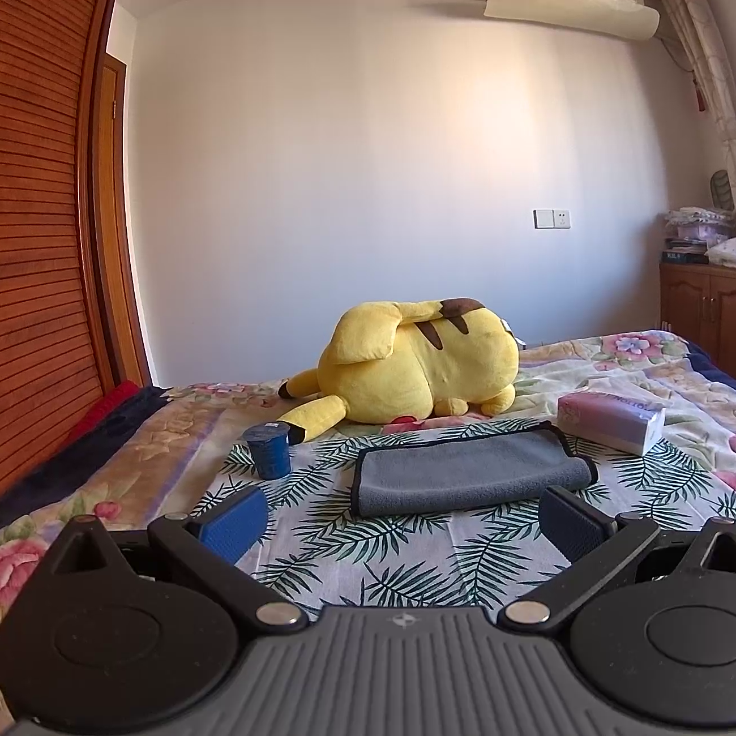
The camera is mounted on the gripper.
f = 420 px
Prompt: Along whichever side is longest, how long is the blue cup? Give it in centimetres. Tell me briefly.
Response: About 7.6 centimetres.

Prompt: If I'm looking through this camera, how far away is the yellow plush toy? Give it in centimetres. Tell me briefly.
Response: 71.4 centimetres or so.

Prompt: Please tell me the depth of the blue cup as seen from the camera. Give it in centimetres. Answer in a sentence.
Response: The camera is 51.7 centimetres from the blue cup.

Prompt: Using depth, how far is the grey towel located at (497, 469) from the blue cup located at (268, 440)? Give it in centimetres. Answer in a sentence.
Response: The distance is about 29.0 centimetres.

